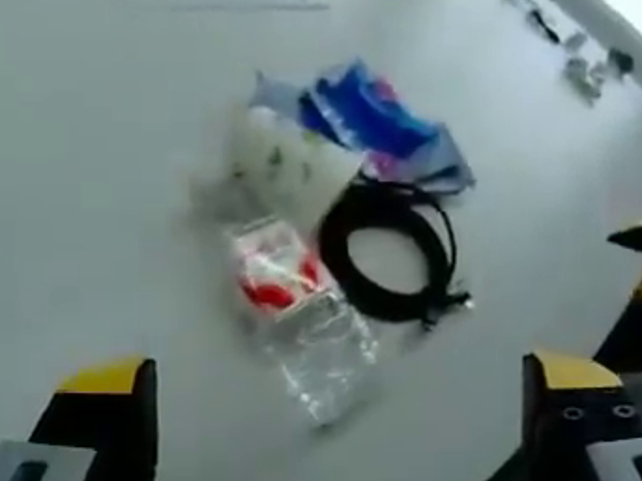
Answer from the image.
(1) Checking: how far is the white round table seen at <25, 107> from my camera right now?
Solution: 265 millimeters
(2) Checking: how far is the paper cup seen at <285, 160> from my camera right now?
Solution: 246 millimeters
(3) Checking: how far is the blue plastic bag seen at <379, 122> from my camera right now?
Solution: 342 millimeters
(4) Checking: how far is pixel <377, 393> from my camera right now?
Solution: 250 millimeters
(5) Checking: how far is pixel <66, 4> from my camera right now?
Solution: 349 millimeters
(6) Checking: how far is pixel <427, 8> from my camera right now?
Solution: 658 millimeters
